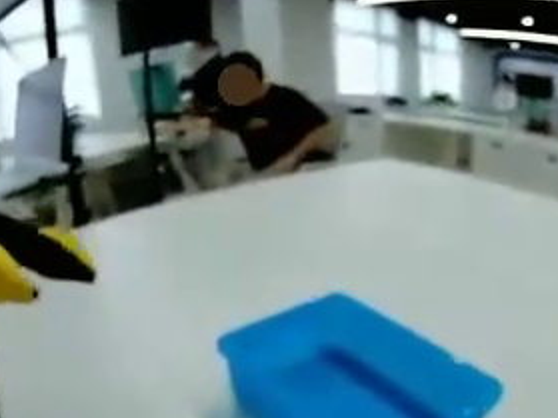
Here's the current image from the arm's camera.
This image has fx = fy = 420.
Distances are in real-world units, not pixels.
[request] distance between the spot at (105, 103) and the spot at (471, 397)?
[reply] 4.17 metres
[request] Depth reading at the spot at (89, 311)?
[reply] 0.44 metres
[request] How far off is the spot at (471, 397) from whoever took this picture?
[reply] 0.24 metres
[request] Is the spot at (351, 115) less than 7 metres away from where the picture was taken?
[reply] yes
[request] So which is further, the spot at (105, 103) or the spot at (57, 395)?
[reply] the spot at (105, 103)
